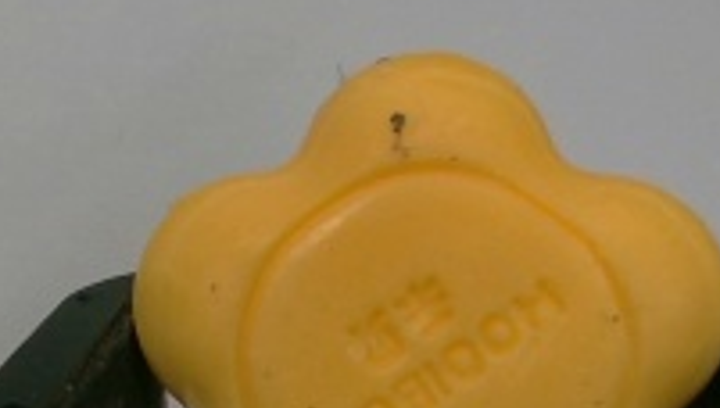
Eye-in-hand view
<question>What is the depth value of the surface at column 367, row 41? (in m) Reply in plain English.</question>
<answer>The camera is 0.260 meters from the surface at column 367, row 41.</answer>
<question>Distance of the surface at column 718, row 16 from the lens? (in m) Reply in plain English.</question>
<answer>Looks like 0.266 meters.</answer>
<question>What's the length of the vector from the surface at column 295, row 26 to the surface at column 66, row 23? (in m) Reply in plain English.</question>
<answer>Estimated: 0.077 meters.</answer>
<question>how about the surface at column 385, row 366, is it farther than 0.04 meters from the camera</question>
<answer>yes</answer>
